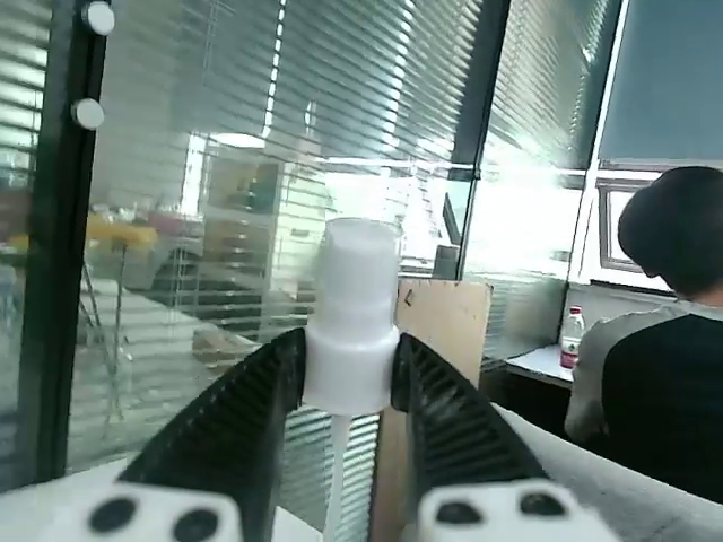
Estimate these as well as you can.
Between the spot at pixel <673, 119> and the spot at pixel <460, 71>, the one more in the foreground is the spot at pixel <460, 71>.
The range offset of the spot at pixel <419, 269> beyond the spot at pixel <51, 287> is 0.67 m.
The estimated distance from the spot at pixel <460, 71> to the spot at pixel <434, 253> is 0.46 m.
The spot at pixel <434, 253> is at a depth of 1.35 m.
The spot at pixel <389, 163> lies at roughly 1.12 m from the camera.
